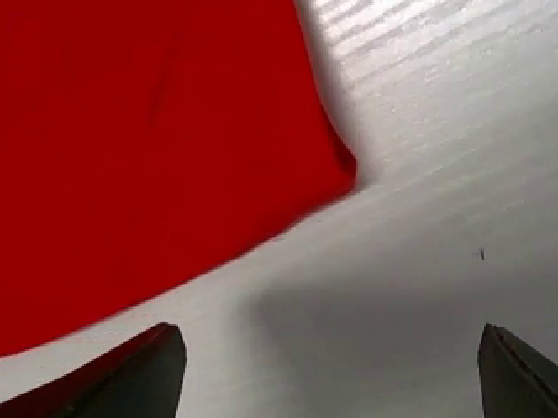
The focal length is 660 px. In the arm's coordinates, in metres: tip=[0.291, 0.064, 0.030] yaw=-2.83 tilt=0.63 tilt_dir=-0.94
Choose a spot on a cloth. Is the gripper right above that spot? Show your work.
Cloth: at (73, 116)
Spot straight below the gripper: (352, 311)
Error right in the image ≈ -0.074 m
Error up in the image ≈ 0.048 m
Image right, in the arm's axes = (cos(yaw), sin(yaw)) = (cos(-2.83), sin(-2.83)) = (-0.952, -0.307)
Image up, in the arm's axes = (-sin(yaw), cos(yaw)) = (0.307, -0.952)
Move = error right * image right + error up * image up = -0.074 * (-0.952, -0.307) + 0.048 * (0.307, -0.952) = (0.085, -0.023) m
Goal = tip + move = (0.291, 0.064) + (0.085, -0.023) = (0.376, 0.041) m
Length of the move = sqrt(0.085^2 + (-0.023)^2) = 0.088 m
Lined up (within 0.02 m)? 0.088 >= 0.02, so no
